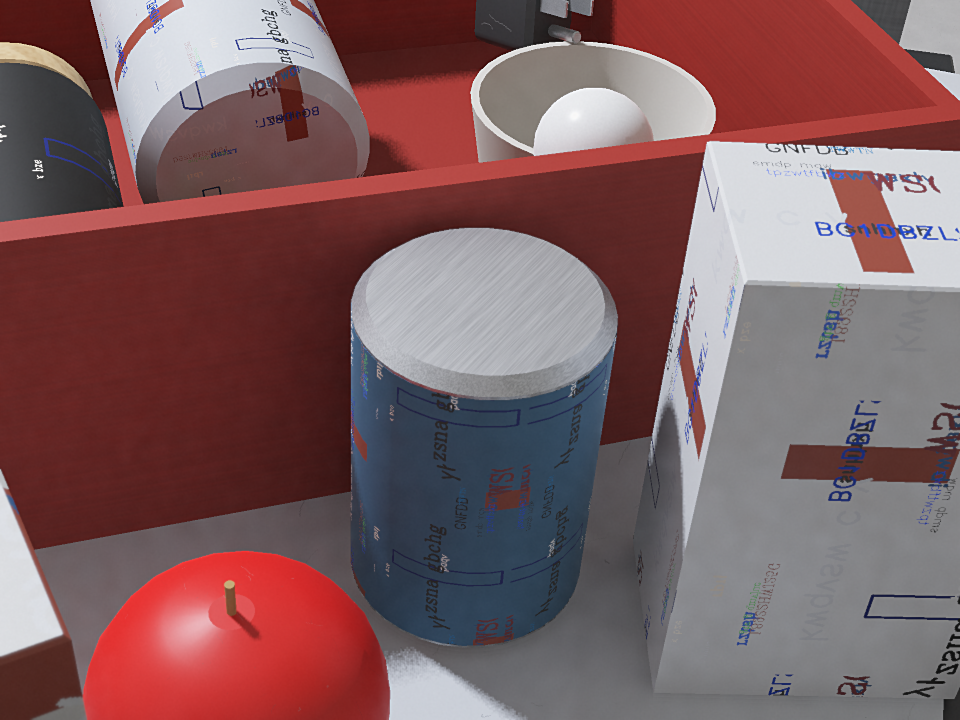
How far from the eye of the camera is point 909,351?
34.7 centimetres

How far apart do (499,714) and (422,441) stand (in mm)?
93

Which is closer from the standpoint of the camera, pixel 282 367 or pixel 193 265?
pixel 193 265

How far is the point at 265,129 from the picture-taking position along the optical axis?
0.494 meters

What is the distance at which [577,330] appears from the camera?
388 millimetres

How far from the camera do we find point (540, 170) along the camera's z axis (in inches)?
16.90

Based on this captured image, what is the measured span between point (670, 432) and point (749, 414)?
6.1cm

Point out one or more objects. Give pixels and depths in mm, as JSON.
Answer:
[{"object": "can", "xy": [475, 431], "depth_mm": 379}]

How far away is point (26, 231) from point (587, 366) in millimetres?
156

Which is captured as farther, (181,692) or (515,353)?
(515,353)

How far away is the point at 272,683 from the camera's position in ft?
1.132

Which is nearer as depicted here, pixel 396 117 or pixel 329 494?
pixel 329 494

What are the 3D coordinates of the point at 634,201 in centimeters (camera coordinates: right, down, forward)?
(4.8, -4.9, 44.7)

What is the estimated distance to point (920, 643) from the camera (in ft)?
1.377

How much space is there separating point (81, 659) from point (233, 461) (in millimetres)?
77

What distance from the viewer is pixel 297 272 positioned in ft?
1.391

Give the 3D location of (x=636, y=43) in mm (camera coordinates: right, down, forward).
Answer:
(76, -153, 697)

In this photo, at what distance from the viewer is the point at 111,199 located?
1.582 feet
